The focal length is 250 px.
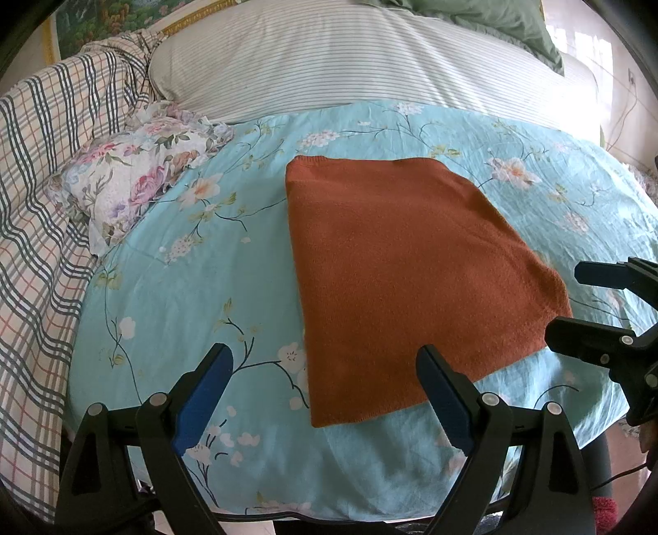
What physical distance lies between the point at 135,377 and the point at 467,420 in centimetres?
27.8

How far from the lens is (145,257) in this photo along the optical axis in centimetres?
31.4

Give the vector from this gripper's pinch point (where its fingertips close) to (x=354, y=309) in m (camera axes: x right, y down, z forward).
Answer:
(0.022, -0.011, 0.049)

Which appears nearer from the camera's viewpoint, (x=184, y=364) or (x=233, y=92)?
(x=184, y=364)

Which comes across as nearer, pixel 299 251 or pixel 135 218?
pixel 299 251

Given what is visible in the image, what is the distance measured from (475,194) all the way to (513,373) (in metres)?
0.199

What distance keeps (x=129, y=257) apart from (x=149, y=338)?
185mm

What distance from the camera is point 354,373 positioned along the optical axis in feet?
0.508

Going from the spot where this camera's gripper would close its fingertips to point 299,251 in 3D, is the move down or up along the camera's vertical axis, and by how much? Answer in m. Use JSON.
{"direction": "up", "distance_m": 0.057}

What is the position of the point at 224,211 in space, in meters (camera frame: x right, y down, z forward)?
(-0.148, -0.097, 0.352)

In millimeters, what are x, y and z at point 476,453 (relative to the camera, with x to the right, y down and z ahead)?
(41, 47, 46)

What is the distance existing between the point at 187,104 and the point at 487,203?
72.7 cm

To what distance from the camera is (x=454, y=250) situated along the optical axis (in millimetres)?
201

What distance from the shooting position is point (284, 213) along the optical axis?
324 mm

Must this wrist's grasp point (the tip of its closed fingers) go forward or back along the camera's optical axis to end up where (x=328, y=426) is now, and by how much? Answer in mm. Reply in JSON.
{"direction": "forward", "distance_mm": 25}

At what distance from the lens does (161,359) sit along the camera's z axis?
0.205m

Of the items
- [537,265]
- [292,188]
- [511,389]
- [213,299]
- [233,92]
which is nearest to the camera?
[511,389]

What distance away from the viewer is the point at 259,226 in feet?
1.033

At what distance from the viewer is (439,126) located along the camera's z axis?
16.98 inches

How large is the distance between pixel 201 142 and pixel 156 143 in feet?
0.366

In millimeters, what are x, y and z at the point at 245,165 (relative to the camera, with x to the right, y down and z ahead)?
(-146, -208, 428)

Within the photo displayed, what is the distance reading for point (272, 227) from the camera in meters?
0.310

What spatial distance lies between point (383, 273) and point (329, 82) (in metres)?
0.527

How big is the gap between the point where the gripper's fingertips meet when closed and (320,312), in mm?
51

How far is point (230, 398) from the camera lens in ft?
0.584

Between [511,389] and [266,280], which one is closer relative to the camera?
[511,389]

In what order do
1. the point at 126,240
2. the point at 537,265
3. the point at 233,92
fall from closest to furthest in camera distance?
the point at 537,265
the point at 126,240
the point at 233,92
